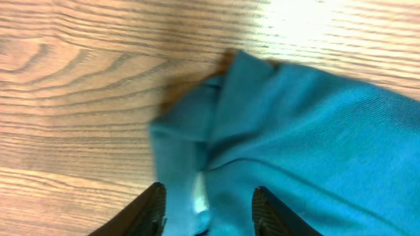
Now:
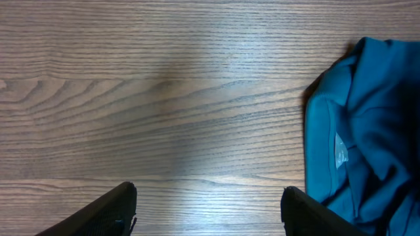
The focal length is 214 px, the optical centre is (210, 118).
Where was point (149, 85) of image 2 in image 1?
[206, 72]
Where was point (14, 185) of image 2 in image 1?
[16, 175]
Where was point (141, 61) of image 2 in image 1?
[199, 33]
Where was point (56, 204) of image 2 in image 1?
[67, 202]
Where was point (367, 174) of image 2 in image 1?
out of view
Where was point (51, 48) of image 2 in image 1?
out of view
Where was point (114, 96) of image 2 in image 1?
[151, 80]
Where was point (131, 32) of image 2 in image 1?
out of view
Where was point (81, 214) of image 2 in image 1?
on the gripper
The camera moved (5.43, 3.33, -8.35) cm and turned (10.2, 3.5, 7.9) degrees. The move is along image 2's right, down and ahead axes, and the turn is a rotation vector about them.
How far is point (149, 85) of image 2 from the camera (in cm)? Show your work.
In image 1: (206, 72)
Lens distortion: small
With the camera's turn undone = (206, 72) rotated by (-10.2, -3.5, -7.9) degrees = (190, 112)
Shift in x = 190 - 149 = 41 px
Pixels from centre = 190 - 210 = -20 px
Depth = (focal length * move right - pixels from centre * move ahead) / shift = (214 * 5.43 - (-20) * (-8.35)) / 41 = (1162.02 - 167) / 41 = 995.02 / 41 = 24.3 cm
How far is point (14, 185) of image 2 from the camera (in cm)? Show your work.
In image 1: (16, 175)
Lens distortion: small
With the camera's turn undone = (16, 175) rotated by (-10.2, -3.5, -7.9) degrees = (-13, 255)
Shift in y = 255 - 185 = 70 px
Pixels from centre = 255 - 118 = 137 px
Depth = (focal length * move down - pixels from centre * move ahead) / shift = (214 * 3.33 - 137 * (-8.35)) / 70 = (712.62 - (-1143.95)) / 70 = 1856.57 / 70 = 26.5 cm
